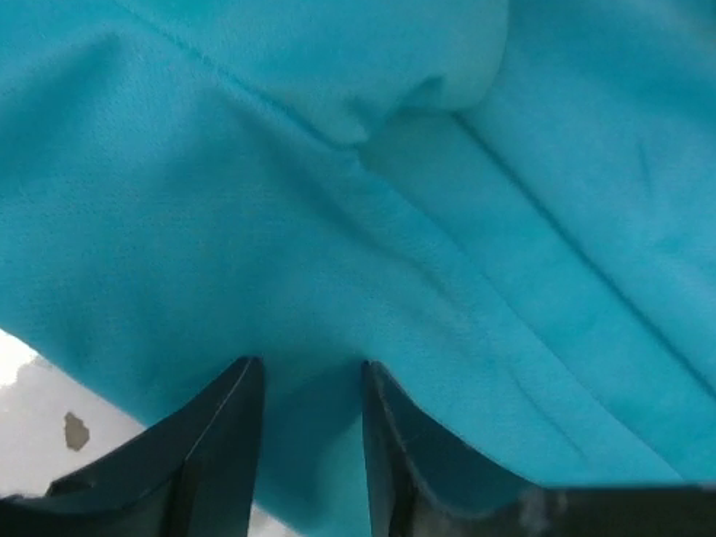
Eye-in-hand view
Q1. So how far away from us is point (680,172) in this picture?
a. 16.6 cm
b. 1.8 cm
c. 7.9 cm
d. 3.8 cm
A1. a

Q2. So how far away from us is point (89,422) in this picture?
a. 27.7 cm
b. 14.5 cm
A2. b

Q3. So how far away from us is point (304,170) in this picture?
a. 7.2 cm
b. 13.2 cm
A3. b

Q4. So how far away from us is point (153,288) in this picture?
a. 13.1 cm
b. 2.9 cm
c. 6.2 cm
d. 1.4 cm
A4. a

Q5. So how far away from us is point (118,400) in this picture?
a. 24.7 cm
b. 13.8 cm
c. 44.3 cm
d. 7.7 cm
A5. b

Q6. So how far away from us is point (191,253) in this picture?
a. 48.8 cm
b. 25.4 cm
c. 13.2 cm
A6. c

